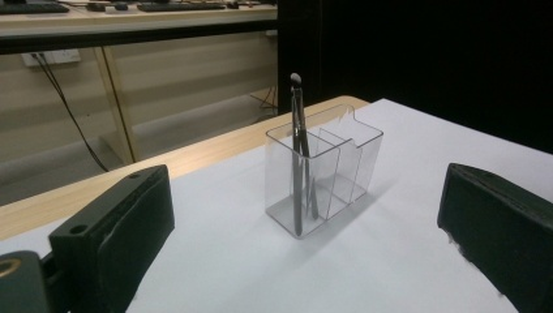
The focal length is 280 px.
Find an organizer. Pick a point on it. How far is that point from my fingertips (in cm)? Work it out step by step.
Where the fingertips would meet: at (301, 175), depth ≈ 11.4 cm
Organizer: at (305, 198), depth ≈ 26.5 cm
Ahead = object depth - fingertip depth = 26.5 - 11.4 = 15.1 cm
Right of the fingertips ≈ 1.7 cm
Down from the fingertips ≈ 3.2 cm
Distance = sqrt(ahead^2 + right^2 + down^2) = sqrt(15.1^2 + 1.7^2 + 3.2^2) = 15.5 cm
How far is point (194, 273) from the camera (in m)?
0.25
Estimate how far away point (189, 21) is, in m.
1.30
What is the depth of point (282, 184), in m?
0.28
